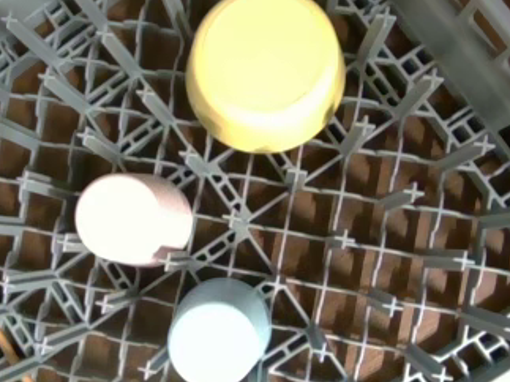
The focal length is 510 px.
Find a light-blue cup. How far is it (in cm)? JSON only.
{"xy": [220, 329], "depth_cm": 32.8}
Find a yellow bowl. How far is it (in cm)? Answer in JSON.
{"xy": [266, 67], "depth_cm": 34.5}
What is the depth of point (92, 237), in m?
0.34
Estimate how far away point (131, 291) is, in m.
0.43
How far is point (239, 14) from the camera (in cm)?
35.0
